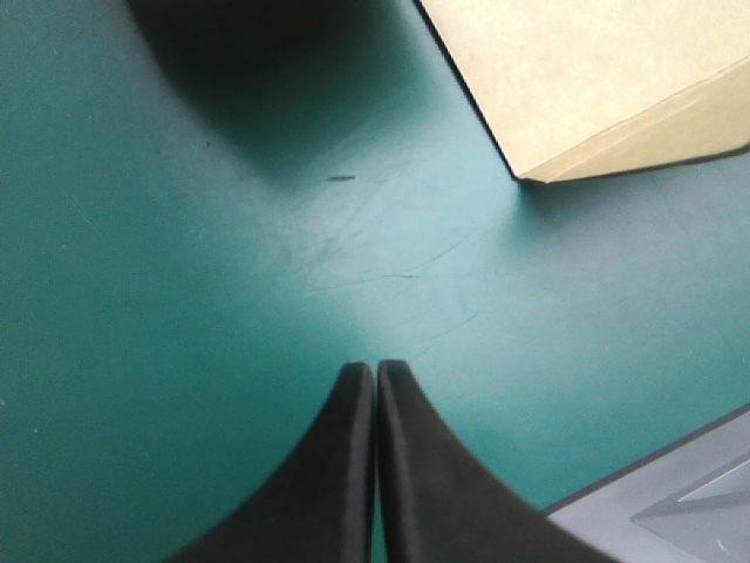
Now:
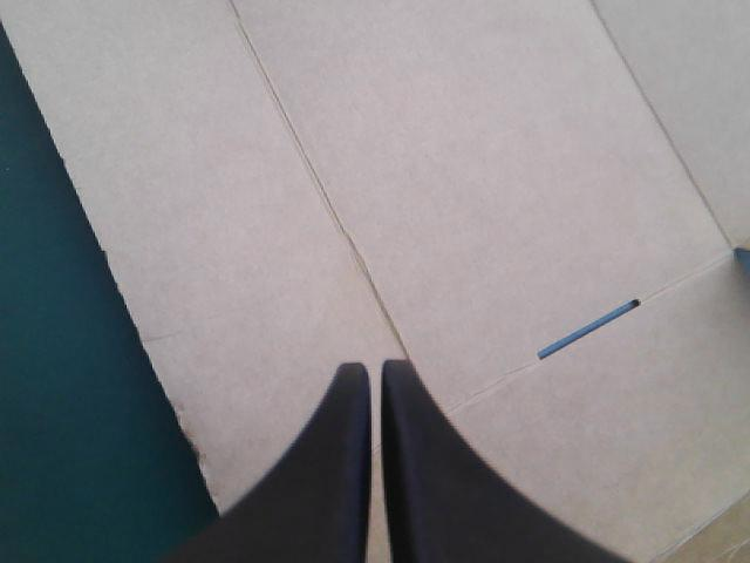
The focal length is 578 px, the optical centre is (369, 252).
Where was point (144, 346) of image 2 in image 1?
out of view
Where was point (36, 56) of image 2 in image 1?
out of view
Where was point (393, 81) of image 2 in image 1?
out of view
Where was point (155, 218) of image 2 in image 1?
out of view
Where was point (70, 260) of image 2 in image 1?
out of view
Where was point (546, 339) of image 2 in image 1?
out of view
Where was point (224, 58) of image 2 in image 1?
out of view
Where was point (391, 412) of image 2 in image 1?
on the gripper
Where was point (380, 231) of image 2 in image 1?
out of view
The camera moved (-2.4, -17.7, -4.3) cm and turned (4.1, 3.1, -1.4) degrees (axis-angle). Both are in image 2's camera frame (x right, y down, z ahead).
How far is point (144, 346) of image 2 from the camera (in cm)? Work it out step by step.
Match in image 1: out of view, so can't triangulate
Depth by eye ≈ 25.4 cm
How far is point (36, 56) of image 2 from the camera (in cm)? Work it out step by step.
Match in image 1: out of view, so can't triangulate
Depth by eye ≈ 27.0 cm
